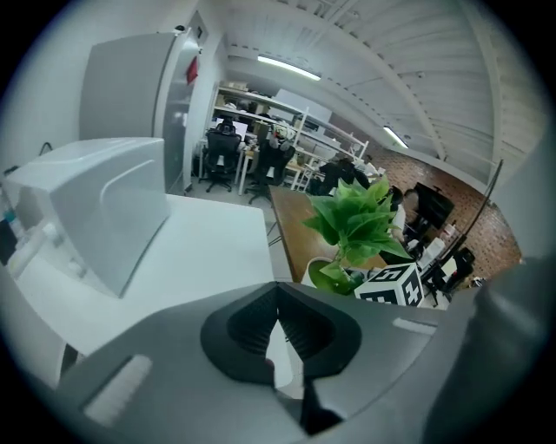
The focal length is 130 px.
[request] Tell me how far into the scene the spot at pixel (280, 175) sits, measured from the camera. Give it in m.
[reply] Around 2.046 m
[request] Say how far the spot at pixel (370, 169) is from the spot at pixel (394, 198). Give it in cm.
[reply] Around 240.2 cm
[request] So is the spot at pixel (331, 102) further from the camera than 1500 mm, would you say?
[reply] Yes
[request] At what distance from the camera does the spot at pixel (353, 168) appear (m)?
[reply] Around 2.094 m
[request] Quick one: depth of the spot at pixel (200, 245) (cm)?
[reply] Around 34.6 cm
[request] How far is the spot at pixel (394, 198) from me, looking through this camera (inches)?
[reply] Around 47.3 in
